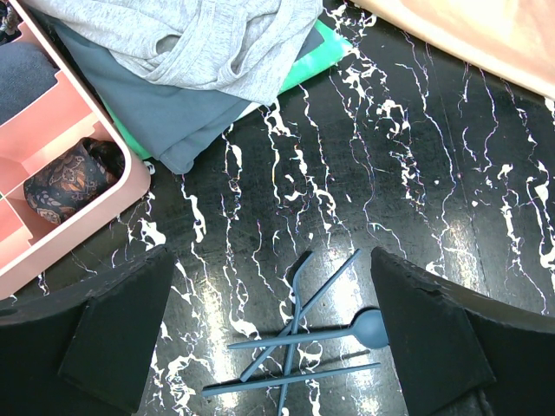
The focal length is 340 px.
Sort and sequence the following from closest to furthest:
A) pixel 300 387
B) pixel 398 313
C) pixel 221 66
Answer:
pixel 398 313 < pixel 221 66 < pixel 300 387

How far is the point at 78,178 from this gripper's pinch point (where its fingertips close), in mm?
219

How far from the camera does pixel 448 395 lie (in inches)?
3.39

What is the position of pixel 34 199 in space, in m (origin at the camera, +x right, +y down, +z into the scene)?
(-0.206, -0.010, 0.282)

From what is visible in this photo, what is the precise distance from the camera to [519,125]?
1.272 feet

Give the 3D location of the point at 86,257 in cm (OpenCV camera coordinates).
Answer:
(-21.1, 5.1, 36.7)

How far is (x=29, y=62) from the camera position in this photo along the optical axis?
303 mm

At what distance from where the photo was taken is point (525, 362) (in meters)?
0.06

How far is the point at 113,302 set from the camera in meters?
0.09

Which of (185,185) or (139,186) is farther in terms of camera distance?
(185,185)

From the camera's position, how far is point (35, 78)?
0.31 metres

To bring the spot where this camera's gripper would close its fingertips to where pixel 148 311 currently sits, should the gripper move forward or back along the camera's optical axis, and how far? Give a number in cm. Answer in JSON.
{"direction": "back", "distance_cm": 3.1}

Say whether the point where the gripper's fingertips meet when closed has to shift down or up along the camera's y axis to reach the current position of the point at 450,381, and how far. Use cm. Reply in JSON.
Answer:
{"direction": "down", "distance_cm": 2.4}

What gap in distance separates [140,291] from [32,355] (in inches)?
1.91

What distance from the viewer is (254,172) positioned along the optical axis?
37.9 centimetres

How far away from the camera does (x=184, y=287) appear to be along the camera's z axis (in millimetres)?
366

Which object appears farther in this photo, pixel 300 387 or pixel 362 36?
pixel 362 36

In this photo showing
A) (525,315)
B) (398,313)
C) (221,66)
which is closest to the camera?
(525,315)

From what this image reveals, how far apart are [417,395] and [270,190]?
0.29 metres

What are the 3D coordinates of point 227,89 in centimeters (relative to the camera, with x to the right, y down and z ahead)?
(-5.2, -12.3, 34.2)

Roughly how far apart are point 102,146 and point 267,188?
16.9 centimetres

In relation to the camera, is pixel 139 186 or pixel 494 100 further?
pixel 494 100

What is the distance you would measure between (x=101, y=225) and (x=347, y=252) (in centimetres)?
26.7

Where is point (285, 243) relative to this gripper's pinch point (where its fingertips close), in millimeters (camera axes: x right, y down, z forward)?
(10, 17, 222)

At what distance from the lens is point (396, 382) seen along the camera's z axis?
0.36m

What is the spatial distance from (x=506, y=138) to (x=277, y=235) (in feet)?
0.94

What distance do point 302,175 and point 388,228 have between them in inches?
4.44
